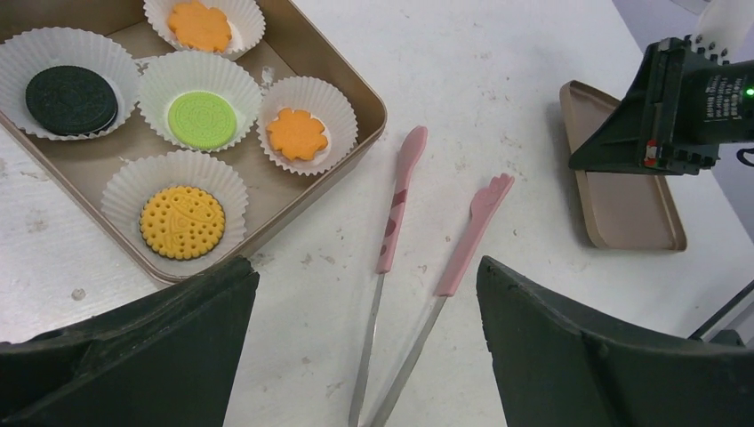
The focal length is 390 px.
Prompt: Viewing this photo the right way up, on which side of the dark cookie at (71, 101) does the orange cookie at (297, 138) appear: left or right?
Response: right

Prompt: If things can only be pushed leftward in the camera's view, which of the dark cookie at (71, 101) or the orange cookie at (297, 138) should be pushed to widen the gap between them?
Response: the dark cookie

